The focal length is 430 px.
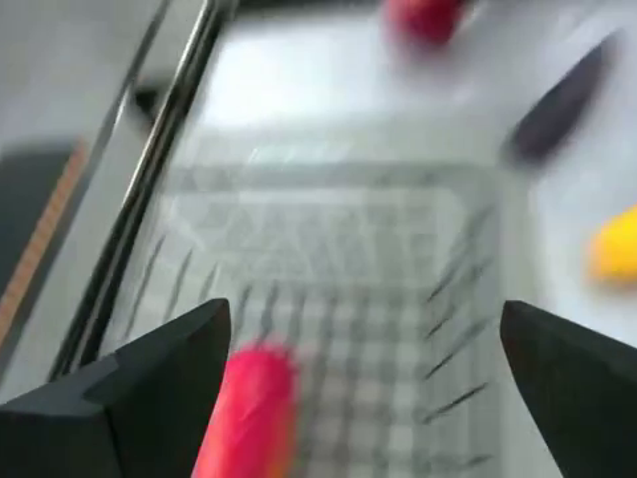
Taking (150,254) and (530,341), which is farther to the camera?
(150,254)

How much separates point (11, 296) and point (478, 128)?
175.3 centimetres

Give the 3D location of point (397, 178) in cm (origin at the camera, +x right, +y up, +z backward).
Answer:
(7.0, 5.3, -38.0)

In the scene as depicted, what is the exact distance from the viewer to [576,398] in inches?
3.05

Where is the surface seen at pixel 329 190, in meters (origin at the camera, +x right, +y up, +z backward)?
(0.010, 0.044, -0.392)

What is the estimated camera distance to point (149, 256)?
405 mm

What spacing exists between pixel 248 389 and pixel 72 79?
249.8 centimetres

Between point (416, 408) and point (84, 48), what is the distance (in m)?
2.71

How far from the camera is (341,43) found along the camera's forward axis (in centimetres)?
49.0

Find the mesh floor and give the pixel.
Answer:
(345, 359)

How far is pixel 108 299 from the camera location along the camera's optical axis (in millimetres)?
390

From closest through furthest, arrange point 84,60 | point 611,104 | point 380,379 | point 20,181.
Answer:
point 380,379 < point 611,104 < point 20,181 < point 84,60

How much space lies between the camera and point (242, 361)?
0.28 meters

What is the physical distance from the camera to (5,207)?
5.991 feet

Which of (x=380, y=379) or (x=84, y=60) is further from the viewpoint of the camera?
(x=84, y=60)

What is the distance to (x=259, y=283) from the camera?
0.36 metres

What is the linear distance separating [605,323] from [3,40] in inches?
133.11

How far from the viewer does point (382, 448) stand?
0.28m
